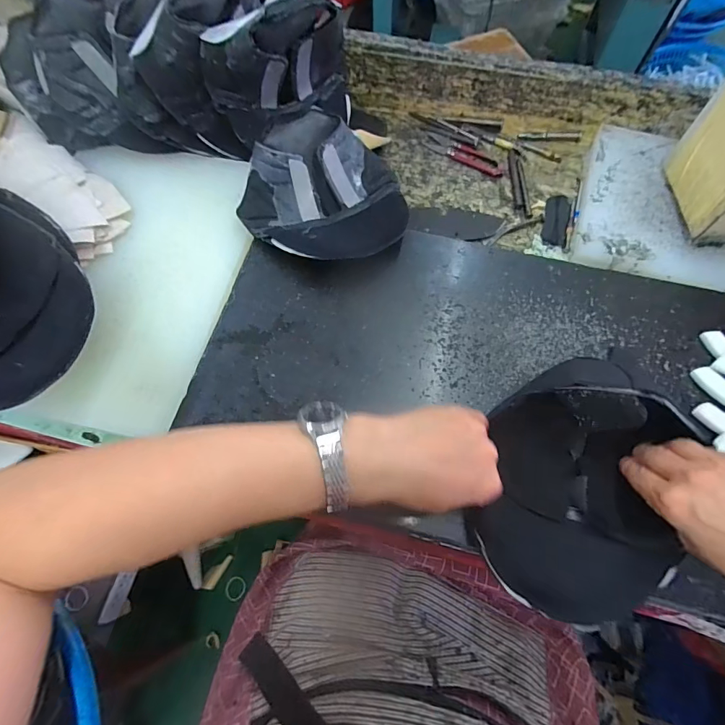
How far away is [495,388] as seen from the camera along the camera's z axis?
0.385 metres

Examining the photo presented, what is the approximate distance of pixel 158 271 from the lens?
44.6 cm

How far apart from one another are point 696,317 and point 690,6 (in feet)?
7.148

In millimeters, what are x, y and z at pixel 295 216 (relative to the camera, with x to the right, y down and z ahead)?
(-73, -160, 452)

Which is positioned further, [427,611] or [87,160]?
[87,160]

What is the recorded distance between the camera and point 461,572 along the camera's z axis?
1.376 feet

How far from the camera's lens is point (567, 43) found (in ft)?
6.183

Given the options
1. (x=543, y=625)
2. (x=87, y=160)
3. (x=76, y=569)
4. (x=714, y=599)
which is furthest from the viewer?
(x=87, y=160)

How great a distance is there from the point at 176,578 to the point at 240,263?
3.225 ft

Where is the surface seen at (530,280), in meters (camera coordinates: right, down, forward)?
(0.174, -0.085, 0.427)

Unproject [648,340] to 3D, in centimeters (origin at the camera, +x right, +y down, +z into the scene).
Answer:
(27.9, -2.1, 40.1)

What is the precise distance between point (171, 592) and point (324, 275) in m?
1.030

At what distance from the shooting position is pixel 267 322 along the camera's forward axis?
41.4cm

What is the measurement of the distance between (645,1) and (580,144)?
1.167 meters

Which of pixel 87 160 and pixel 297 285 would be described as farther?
pixel 87 160

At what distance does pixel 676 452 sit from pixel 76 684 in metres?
0.659

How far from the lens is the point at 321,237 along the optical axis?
0.427 meters

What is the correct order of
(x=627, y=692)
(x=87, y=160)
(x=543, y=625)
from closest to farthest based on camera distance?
(x=543, y=625) → (x=87, y=160) → (x=627, y=692)

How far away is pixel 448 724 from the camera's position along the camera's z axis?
0.989 feet

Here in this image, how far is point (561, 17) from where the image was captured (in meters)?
1.841

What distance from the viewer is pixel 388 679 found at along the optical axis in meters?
0.327

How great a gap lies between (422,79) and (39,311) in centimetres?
51.0

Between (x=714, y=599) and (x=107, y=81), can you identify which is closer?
(x=714, y=599)
